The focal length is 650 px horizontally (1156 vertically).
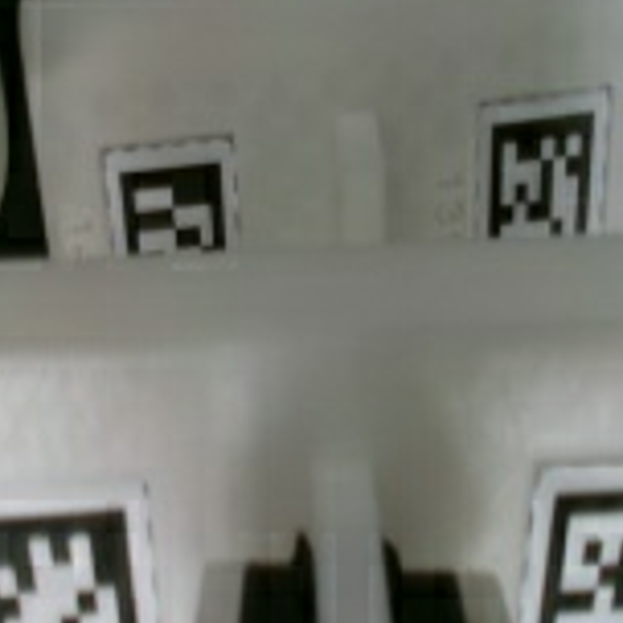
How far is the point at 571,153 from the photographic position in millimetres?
128

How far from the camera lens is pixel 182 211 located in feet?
0.424

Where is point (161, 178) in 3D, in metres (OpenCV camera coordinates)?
(-0.030, -0.015, 0.128)

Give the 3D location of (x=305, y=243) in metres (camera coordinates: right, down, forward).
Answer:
(-0.001, -0.008, 0.131)

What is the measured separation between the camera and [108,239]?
0.426 feet

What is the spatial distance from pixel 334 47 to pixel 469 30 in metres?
0.026

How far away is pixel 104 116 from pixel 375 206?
54 mm

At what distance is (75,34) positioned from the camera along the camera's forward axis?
121 millimetres

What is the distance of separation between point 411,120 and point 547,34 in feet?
0.088

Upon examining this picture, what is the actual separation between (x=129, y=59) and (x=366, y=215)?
0.161 feet

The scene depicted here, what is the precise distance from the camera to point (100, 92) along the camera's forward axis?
0.404 feet

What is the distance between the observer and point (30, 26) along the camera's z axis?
12.0cm

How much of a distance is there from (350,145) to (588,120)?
4.9 centimetres

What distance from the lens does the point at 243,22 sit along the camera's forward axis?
4.77 inches

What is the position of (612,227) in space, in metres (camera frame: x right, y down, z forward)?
(0.062, -0.010, 0.133)

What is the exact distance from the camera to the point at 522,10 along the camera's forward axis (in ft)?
0.399

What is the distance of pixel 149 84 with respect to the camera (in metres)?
0.123
